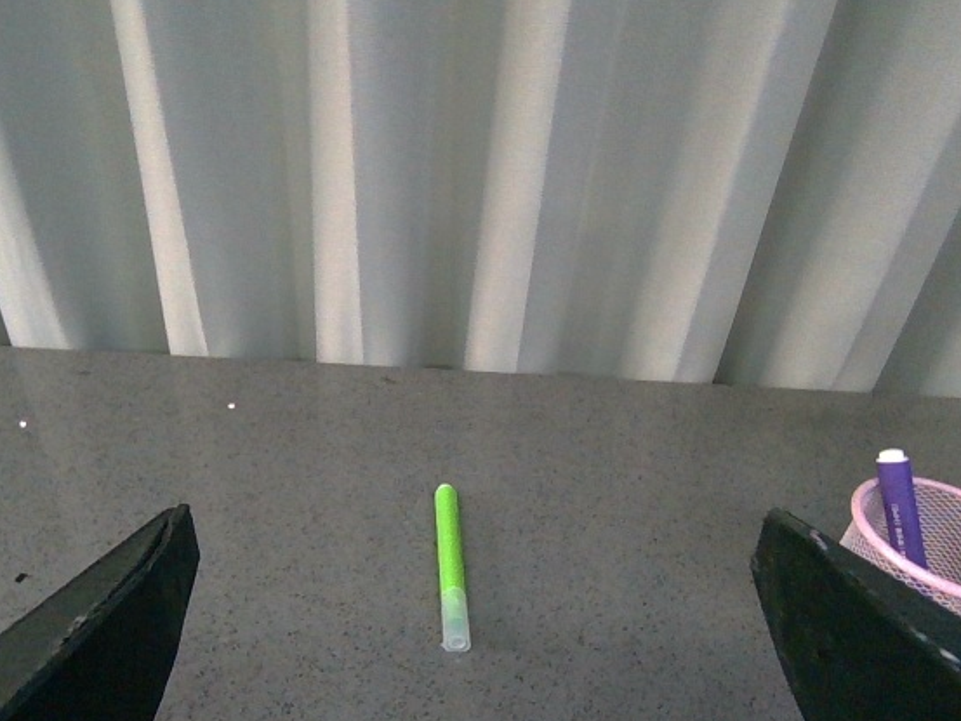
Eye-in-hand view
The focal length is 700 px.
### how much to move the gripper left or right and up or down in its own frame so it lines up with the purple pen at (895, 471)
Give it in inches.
It's 10.4 in to the right and 6.3 in down in the gripper's frame.

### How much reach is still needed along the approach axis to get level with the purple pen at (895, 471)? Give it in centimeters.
Still 23.0 cm.

